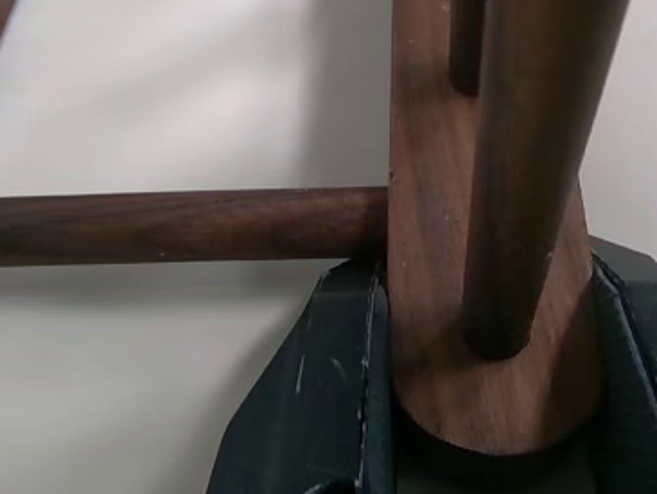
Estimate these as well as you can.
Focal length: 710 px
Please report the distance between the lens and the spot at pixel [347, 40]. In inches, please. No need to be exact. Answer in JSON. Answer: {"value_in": 5}
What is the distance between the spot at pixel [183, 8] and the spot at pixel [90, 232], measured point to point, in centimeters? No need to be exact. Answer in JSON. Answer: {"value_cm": 7}
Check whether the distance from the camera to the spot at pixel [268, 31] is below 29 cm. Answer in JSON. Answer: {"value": true}
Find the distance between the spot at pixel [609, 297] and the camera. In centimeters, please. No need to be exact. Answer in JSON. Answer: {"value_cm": 7}
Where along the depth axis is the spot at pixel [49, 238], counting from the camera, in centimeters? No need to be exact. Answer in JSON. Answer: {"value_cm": 10}
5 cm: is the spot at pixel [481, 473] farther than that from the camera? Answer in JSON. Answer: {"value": true}
